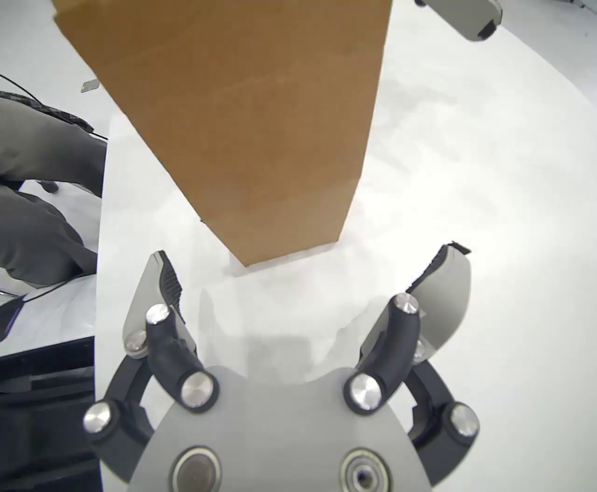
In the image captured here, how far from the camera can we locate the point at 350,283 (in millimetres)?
175

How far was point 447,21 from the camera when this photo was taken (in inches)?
4.25

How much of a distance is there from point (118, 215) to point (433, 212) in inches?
11.66

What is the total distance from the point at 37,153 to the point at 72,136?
0.077 metres

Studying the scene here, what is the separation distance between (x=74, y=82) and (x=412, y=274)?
221.9cm

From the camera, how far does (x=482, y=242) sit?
0.574ft

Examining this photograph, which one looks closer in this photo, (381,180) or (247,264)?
(247,264)

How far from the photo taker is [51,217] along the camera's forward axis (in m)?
0.425

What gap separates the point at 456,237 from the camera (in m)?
0.179

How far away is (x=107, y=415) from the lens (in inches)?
2.45

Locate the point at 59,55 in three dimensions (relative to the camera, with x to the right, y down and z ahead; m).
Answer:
(-1.768, -1.465, 1.594)

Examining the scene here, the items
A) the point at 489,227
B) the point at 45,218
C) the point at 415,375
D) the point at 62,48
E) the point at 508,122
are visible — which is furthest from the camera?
the point at 62,48

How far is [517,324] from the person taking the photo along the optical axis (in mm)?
150

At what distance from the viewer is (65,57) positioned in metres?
1.568

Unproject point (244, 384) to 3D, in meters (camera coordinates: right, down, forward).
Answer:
(-0.011, 0.040, 0.060)

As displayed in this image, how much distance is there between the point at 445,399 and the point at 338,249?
0.127 metres

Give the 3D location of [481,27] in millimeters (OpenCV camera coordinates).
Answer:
(105, -112, 101)

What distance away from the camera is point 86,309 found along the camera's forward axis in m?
0.414

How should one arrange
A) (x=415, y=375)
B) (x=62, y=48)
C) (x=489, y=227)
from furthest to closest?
(x=62, y=48), (x=489, y=227), (x=415, y=375)

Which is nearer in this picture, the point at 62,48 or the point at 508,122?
the point at 508,122

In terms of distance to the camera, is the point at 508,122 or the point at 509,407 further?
the point at 508,122

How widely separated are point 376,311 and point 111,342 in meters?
0.208

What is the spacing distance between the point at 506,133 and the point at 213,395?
335mm
